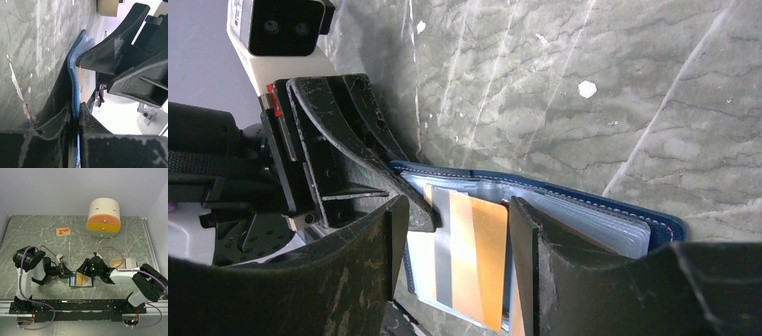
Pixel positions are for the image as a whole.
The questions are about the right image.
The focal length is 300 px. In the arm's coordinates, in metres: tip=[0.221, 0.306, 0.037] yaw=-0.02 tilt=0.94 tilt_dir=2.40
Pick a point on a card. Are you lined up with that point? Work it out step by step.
Card: pixel (455, 210)
Spot straight below the gripper: (480, 196)
Error right in the image ≈ -0.015 m
Error up in the image ≈ -0.011 m
Image right, in the arm's axes = (cos(yaw), sin(yaw)) = (cos(-0.02), sin(-0.02)) = (1.000, -0.020)
Image up, in the arm's axes = (-sin(yaw), cos(yaw)) = (0.020, 1.000)
Move = error right · image right + error up · image up = -0.015 · (1.000, -0.020) + (-0.011) · (0.020, 1.000) = (-0.015, -0.011) m
Goal = tip + move = (0.221, 0.306) + (-0.015, -0.011) = (0.206, 0.295) m
Distance to move = √((-0.015)² + (-0.011)²) = 0.019 m
Lined up (within 0.02 m)? 0.019 < 0.02, so yes
